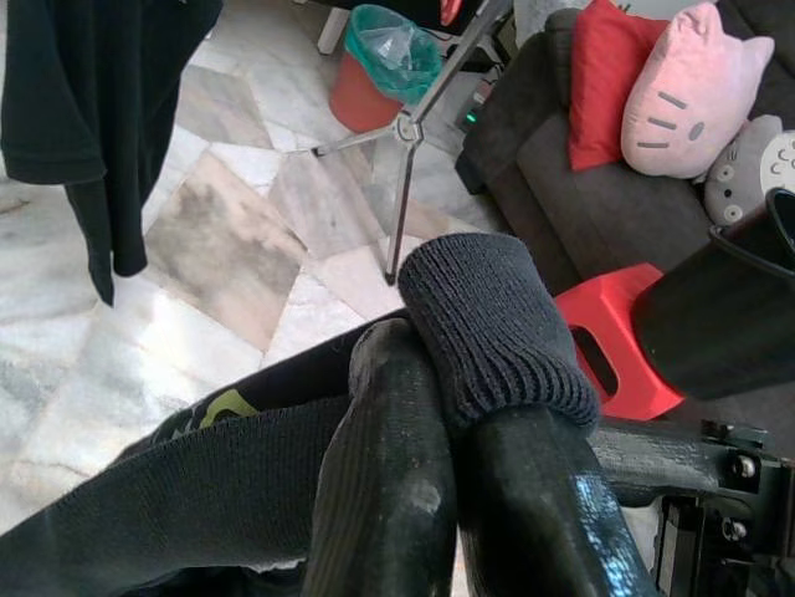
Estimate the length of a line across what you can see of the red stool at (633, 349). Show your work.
Actual span ≈ 28.0 cm
Edges: (603, 273), (660, 414)
Apparent span = √((660 − 603)² + (414 − 273)²) = 152 px
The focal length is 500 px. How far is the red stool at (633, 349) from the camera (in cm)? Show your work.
Distance from the camera = focal length × actual span ÷ apparent span = 500 × 28.0 ÷ 152 = 92.1 cm
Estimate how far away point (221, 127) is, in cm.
122.2
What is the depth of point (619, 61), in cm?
114.0
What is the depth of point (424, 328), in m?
0.078
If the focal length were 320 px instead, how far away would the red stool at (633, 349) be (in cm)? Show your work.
Distance from the camera = focal length × actual span ÷ apparent span = 320 × 28.0 ÷ 152 = 58.9 cm
